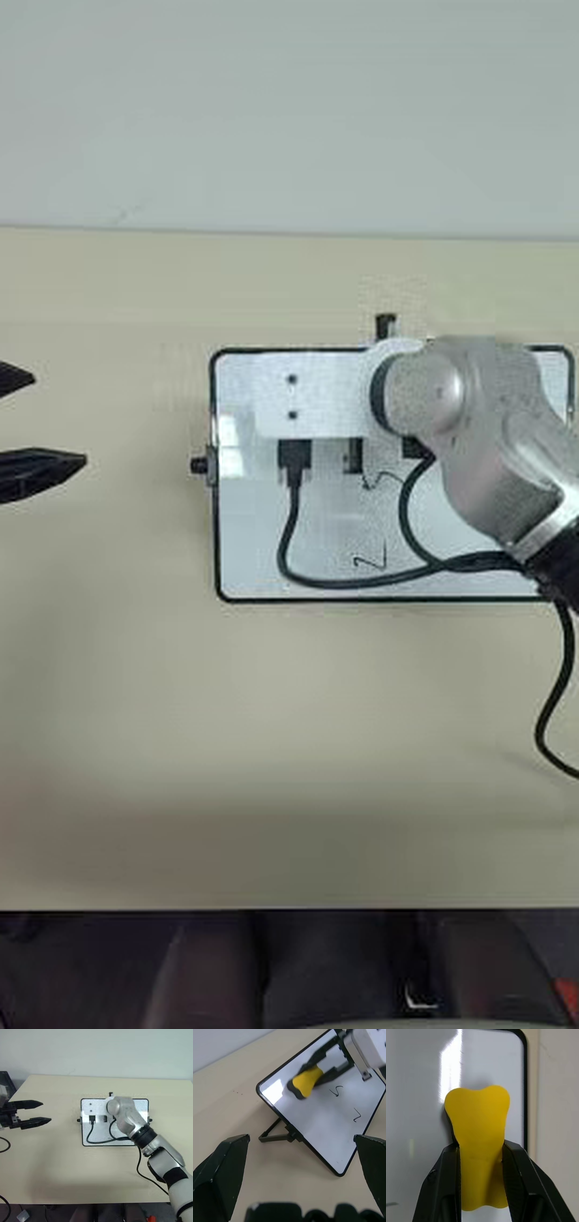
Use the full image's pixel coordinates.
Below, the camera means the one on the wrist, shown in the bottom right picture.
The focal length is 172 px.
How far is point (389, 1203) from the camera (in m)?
0.103
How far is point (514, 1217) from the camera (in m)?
0.073
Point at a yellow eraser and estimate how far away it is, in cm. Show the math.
Position in the image: (478, 1127)
Opposite edges: (476, 1090), (485, 1205)
Apparent size = sqrt((485 - 476)^2 + (1205 - 1090)^2) = 115 px
Physical size: about 6.3 cm
Distance from the camera = focal length * physical size / apparent size = 172 * 6.3 / 115 = 9.4 cm
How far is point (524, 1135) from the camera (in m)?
0.120
